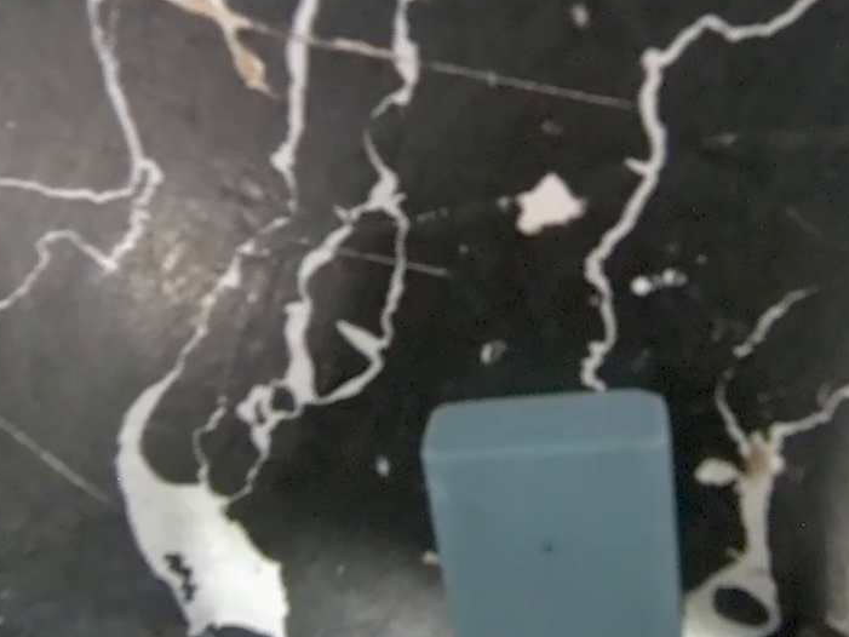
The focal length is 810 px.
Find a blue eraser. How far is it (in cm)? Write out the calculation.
Location: (552, 500)
Opposite edges: (450, 613), (681, 598)
Size in the image = sqrt((681 - 450)^2 + (613 - 598)^2) = 231 px
Physical size ≈ 2.4 cm
Depth = focal length * physical size / size in the image = 810 * 2.4 / 231 = 8.4 cm
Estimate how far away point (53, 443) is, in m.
0.095
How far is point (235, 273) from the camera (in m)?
0.087
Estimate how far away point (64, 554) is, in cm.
10.0
